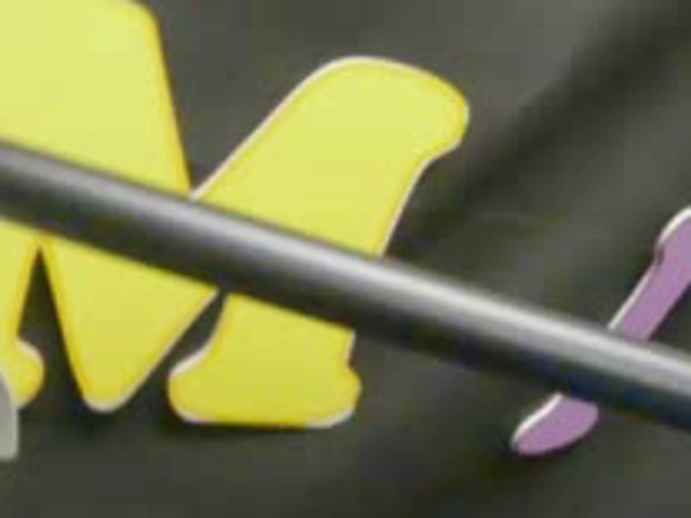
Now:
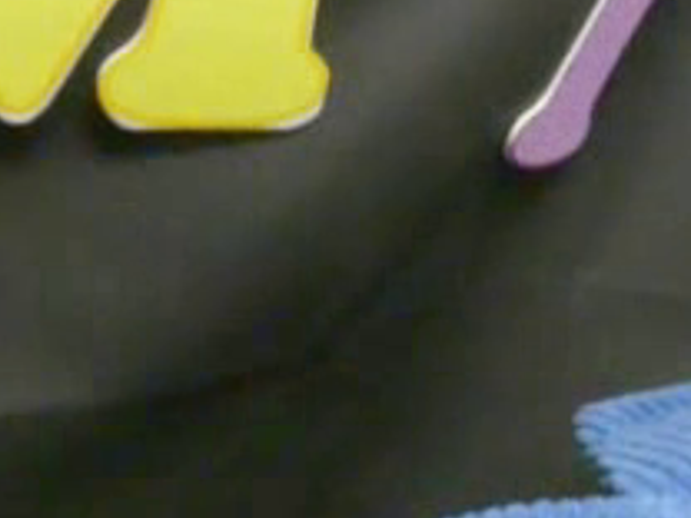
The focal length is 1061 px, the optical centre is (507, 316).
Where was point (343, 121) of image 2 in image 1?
[369, 421]
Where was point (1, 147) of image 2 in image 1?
[85, 425]
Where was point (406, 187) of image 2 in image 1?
[417, 472]
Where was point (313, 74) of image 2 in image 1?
[347, 387]
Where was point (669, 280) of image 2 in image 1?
out of view
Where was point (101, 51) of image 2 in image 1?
[174, 360]
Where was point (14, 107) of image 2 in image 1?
[100, 398]
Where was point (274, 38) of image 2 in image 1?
[317, 359]
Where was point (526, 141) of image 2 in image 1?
[529, 437]
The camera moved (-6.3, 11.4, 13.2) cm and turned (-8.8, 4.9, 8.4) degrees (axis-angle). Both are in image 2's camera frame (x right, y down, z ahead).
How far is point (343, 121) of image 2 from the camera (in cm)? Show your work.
Same point in image 1: (369, 421)
Lens distortion: too large to triangulate
Depth by eye ≈ 58.6 cm
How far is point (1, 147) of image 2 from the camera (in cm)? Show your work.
Same point in image 1: (85, 425)
Lens distortion: too large to triangulate
Depth by eye ≈ 45.2 cm
